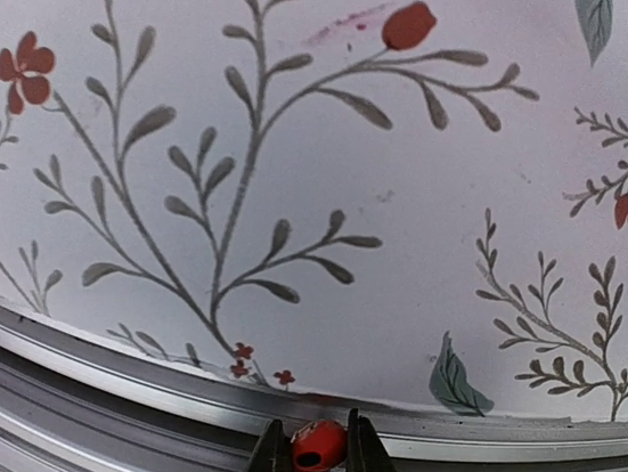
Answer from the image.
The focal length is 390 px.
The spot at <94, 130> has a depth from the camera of seven centimetres.
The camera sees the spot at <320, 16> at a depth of six centimetres.
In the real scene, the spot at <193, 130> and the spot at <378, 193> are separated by four centimetres, point to point.
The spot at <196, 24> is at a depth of six centimetres.
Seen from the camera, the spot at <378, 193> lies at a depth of seven centimetres.
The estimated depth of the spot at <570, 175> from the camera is seven centimetres.
